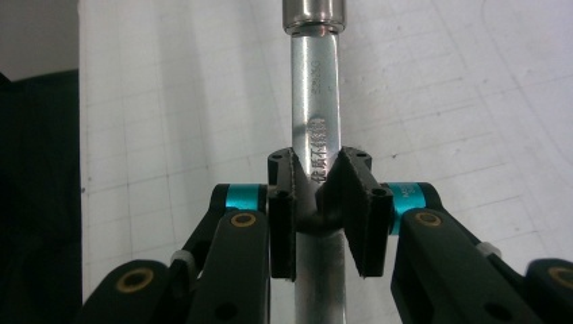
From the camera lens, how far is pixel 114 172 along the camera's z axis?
0.565ft

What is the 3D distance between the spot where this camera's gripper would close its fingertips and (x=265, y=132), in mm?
72

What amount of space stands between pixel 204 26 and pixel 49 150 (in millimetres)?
228

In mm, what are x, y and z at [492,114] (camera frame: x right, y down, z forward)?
(125, -29, 177)

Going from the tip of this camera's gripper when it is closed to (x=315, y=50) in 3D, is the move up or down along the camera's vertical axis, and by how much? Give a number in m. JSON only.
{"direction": "up", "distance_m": 0.044}

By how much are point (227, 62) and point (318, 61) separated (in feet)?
0.360

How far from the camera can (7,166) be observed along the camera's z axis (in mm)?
290

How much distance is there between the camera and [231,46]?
0.197m

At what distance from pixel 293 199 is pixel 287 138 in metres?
0.102

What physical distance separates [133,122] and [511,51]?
9.72 inches

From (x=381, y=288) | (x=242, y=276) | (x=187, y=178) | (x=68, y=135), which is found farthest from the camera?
(x=68, y=135)

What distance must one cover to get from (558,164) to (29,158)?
43.6 cm

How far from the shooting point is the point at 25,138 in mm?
298

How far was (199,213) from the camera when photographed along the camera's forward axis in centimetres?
16.3

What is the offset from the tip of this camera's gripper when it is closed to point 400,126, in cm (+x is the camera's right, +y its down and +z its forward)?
(5.9, -2.8, 6.3)

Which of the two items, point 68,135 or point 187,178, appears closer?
point 187,178

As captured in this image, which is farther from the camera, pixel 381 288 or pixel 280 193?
pixel 381 288

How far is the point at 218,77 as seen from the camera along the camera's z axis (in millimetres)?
190

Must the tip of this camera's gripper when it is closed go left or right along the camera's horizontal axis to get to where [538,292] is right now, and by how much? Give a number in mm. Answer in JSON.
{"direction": "right", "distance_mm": 36}

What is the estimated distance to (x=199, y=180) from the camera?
169 mm

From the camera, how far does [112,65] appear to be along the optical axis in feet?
0.642

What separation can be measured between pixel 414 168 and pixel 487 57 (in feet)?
0.310

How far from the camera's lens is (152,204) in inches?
6.51

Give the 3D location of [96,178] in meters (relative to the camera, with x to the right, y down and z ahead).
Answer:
(-0.111, 0.010, 0.171)

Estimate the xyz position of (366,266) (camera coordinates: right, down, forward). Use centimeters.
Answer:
(2.1, 2.8, 7.9)

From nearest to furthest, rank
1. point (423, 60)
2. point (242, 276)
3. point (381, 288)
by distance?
1. point (242, 276)
2. point (381, 288)
3. point (423, 60)

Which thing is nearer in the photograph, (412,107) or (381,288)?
(381,288)
